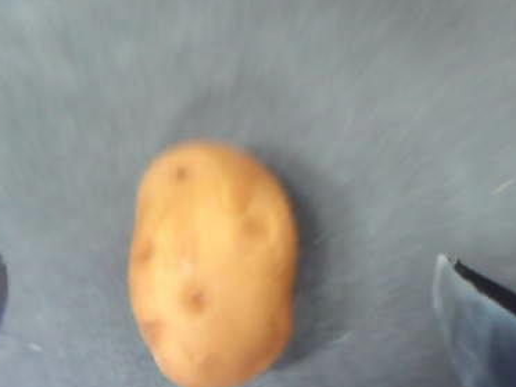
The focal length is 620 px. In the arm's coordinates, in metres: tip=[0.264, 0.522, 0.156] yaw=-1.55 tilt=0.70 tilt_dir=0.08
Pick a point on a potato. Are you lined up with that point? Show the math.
Potato: at (212, 262)
Going straight down, the gripper lands at: (241, 305)
Error right in the picture ~ -0.010 m
Error up in the picture ~ 0.014 m
Picture right, in the arm's axes = (cos(yaw), sin(yaw)) = (cos(-1.55), sin(-1.55)) = (0.021, -1.000)
Picture up, in the arm's axes = (-sin(yaw), cos(yaw)) = (1.000, 0.021)
Move = error right * picture right + error up * picture up = -0.010 * (0.021, -1.000) + 0.014 * (1.000, 0.021) = (0.014, 0.010) m
Target = tip + move = (0.264, 0.522) + (0.014, 0.010) = (0.278, 0.532) m
Distance to move = sqrt(0.014**2 + 0.010**2) = 0.017 m
Lined up (within 0.02 m)? 0.017 < 0.02, so yes
